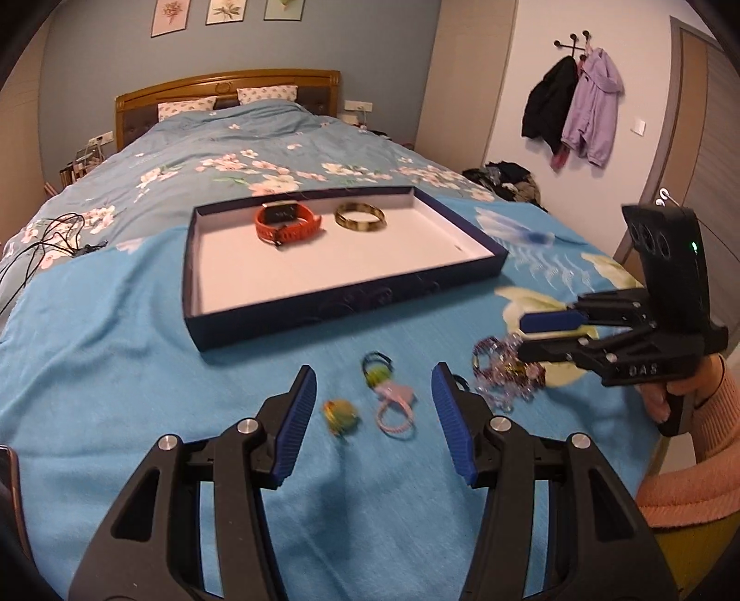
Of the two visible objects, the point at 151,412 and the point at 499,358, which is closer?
the point at 151,412

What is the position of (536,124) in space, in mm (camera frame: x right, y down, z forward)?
(961, -1019, 1239)

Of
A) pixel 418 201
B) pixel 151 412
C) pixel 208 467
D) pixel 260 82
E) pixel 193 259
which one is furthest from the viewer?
pixel 260 82

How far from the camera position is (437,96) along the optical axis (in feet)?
6.705

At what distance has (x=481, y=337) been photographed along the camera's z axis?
0.711 ft

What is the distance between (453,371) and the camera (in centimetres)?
18.7

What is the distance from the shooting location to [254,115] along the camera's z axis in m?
1.409

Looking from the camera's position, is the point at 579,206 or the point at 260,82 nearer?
the point at 579,206

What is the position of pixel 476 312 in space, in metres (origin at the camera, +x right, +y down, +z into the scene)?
(0.090, 0.013, 0.240)

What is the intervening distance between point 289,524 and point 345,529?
2.6 centimetres

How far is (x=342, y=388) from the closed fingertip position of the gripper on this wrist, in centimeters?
4.5

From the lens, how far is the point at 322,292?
0.607ft

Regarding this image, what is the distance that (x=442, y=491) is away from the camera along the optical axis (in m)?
0.122

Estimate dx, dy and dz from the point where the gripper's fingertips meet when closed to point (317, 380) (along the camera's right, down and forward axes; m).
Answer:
(-0.034, 0.016, 0.037)

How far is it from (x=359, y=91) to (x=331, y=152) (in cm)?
152.9

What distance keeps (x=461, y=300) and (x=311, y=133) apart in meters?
1.309

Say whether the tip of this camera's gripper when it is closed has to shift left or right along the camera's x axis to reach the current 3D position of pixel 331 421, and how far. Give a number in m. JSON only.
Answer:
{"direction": "left", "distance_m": 0.022}

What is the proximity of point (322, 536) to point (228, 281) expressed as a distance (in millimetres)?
204

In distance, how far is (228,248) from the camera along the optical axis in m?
0.259

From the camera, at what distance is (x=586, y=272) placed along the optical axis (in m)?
0.345

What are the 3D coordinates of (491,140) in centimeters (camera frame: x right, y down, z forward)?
(86.6, -115.3, 173.1)

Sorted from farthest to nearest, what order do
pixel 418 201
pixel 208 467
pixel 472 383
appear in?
pixel 418 201 → pixel 472 383 → pixel 208 467

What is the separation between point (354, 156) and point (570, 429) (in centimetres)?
106.3

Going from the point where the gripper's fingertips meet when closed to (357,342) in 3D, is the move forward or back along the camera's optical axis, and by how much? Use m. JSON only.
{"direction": "forward", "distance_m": 0.066}

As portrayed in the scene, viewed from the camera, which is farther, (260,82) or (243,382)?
(260,82)

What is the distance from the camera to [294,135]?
118.2cm

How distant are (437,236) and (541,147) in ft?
5.529
